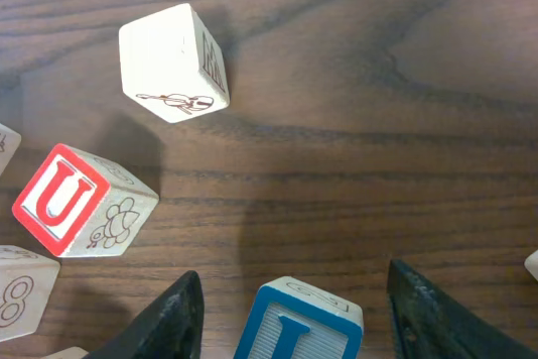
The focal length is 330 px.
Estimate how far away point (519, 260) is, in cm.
10.6
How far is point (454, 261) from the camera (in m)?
0.110
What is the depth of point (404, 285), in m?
0.080
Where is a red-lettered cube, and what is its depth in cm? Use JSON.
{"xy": [85, 204], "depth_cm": 10.9}
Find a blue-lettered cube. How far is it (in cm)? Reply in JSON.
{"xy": [304, 324], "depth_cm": 8.6}
